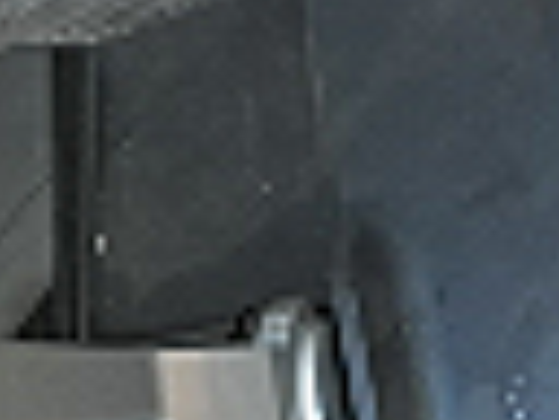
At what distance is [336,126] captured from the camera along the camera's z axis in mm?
456

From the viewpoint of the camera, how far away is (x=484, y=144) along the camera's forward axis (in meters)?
0.42

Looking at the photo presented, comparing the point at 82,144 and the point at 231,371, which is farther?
the point at 82,144

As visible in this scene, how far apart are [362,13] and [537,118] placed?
125 mm

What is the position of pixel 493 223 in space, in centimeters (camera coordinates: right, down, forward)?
(11.3, 0.7, 40.7)

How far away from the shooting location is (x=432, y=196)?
1.384 ft

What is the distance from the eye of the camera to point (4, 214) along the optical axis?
519mm

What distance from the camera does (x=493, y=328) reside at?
0.39 m

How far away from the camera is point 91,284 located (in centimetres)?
50.7

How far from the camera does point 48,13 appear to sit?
0.88m

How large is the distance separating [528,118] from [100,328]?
0.29 m

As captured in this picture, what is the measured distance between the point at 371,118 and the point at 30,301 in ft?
0.80

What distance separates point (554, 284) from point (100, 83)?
360 mm

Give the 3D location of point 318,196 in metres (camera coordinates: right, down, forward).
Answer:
(0.024, -0.007, 0.474)

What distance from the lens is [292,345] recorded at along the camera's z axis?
0.35m

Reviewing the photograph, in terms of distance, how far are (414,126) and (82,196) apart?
0.23 meters

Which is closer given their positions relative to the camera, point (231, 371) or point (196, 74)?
point (231, 371)

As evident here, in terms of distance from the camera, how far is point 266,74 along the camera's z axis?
527 millimetres

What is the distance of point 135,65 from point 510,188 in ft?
0.98

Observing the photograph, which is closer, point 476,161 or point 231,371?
point 231,371

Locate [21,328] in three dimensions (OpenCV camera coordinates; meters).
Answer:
(-0.165, 0.076, 0.481)
